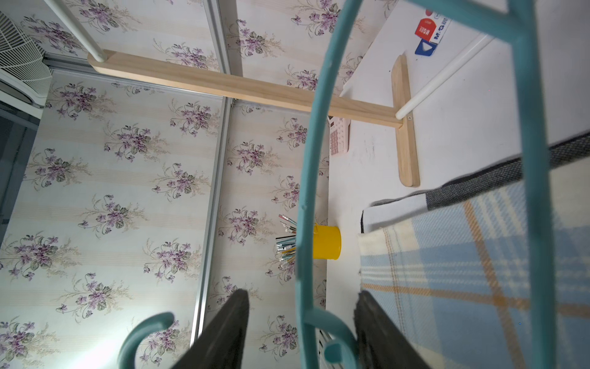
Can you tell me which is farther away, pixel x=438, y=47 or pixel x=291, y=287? pixel x=291, y=287
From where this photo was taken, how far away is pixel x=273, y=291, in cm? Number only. 68.9
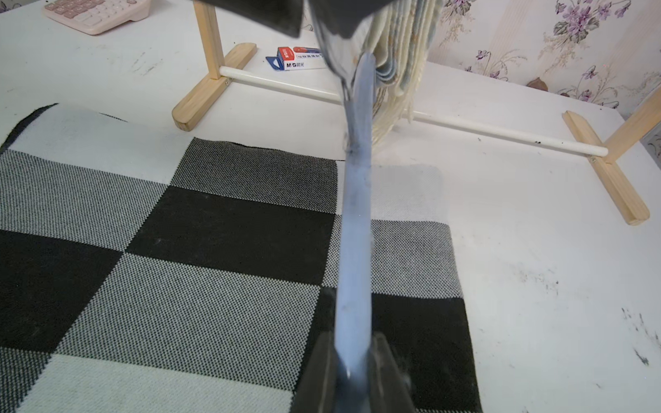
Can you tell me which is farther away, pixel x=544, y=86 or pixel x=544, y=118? pixel x=544, y=86
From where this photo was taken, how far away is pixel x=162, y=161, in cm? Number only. 30.8
